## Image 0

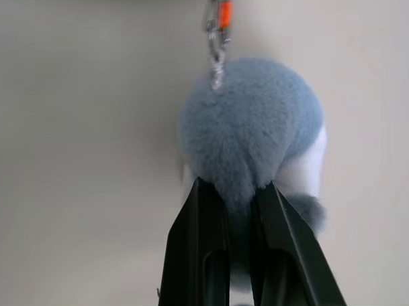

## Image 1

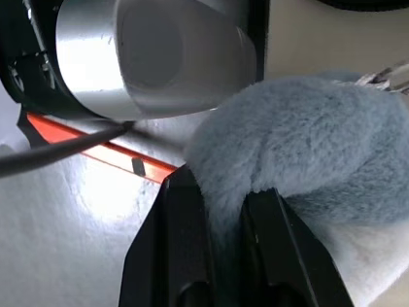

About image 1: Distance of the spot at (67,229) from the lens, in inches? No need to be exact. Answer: 43
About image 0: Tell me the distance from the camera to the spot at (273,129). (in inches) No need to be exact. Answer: 3
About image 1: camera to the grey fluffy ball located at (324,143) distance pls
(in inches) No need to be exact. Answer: 3
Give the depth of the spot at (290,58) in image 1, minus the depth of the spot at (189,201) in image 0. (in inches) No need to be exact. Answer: 3
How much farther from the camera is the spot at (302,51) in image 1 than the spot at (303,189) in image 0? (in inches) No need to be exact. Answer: 2
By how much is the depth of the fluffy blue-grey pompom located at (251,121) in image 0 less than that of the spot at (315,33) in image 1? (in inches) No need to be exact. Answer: 3
